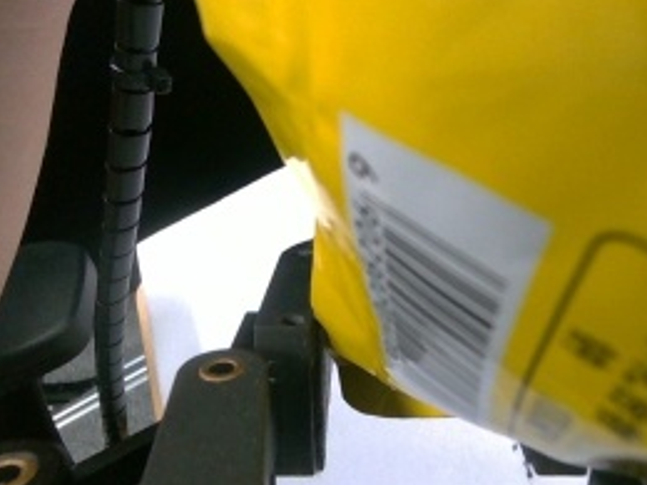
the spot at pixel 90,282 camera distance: 28.7 cm.
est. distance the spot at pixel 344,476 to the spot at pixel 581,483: 8.9 cm.
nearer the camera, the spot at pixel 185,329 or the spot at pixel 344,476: The spot at pixel 344,476.
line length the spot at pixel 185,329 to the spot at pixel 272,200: 10.5 cm.
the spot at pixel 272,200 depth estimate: 36.7 cm.
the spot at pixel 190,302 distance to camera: 32.5 cm.
